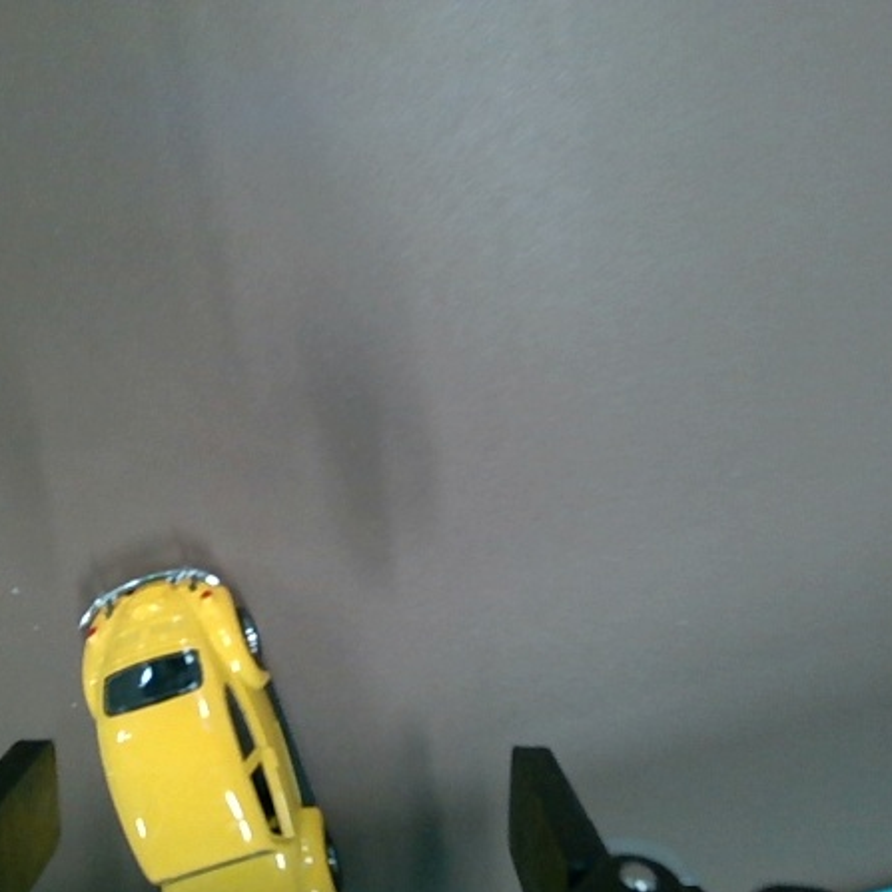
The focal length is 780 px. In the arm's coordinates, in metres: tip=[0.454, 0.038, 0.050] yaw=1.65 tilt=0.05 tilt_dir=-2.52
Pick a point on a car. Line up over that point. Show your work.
Car: at (206, 779)
Where the gripper would land: (307, 674)
Gap right in the picture ≈ -0.023 m
Gap up in the picture ≈ -0.016 m
Picture right, in the arm's axes = (cos(yaw), sin(yaw)) = (cos(1.65), sin(1.65)) = (-0.079, 0.997)
Picture up, in the arm's axes = (-sin(yaw), cos(yaw)) = (-0.997, -0.079)
Move = gap right × picture right + gap up × picture up = -0.023 × (-0.079, 0.997) + (-0.016) × (-0.997, -0.079) = (0.018, -0.022) m
New position = tip + move = (0.454, 0.038) + (0.018, -0.022) = (0.472, 0.016) m
Length of the move = √(0.018² + (-0.022)²) = 0.028 m
Lined up already (within 0.02 m)? 0.028 ≥ 0.02, so no
